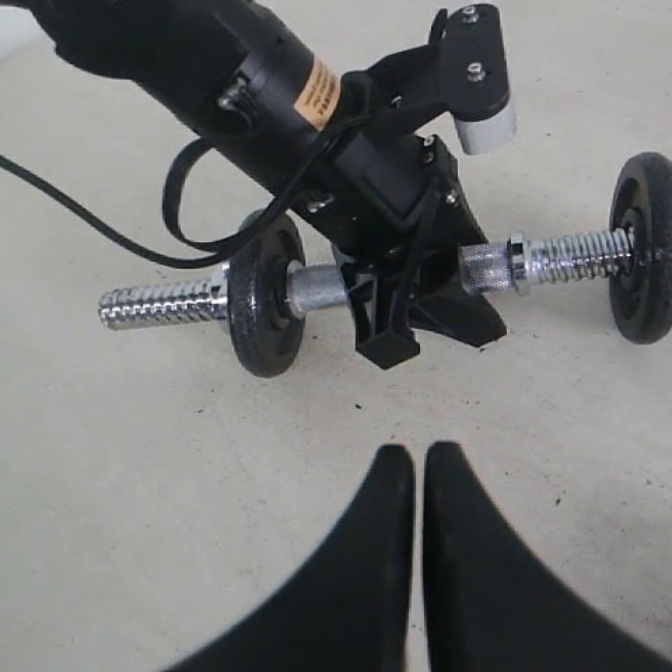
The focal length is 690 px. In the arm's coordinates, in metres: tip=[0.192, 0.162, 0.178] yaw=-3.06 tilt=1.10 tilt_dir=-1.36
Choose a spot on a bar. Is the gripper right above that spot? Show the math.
Bar: at (564, 255)
Where the gripper would land: below the image
Offset right in the image ≈ 0.041 m
Offset up in the image ≈ 0.170 m
Image right, in the arm's axes = (cos(yaw), sin(yaw)) = (cos(-3.06), sin(-3.06)) = (-0.997, -0.082)
Image up, in the arm's axes = (-sin(yaw), cos(yaw)) = (0.082, -0.997)
Move = offset right × image right + offset up × image up = 0.041 × (-0.997, -0.082) + 0.170 × (0.082, -0.997) = (-0.027, -0.173) m
Goal = tip + move = (0.192, 0.162) + (-0.027, -0.173) = (0.165, -0.011) m
Length of the move = √((-0.027)² + (-0.173)²) = 0.175 m
Lined up (within 0.02 m)? 0.175 ≥ 0.02, so no
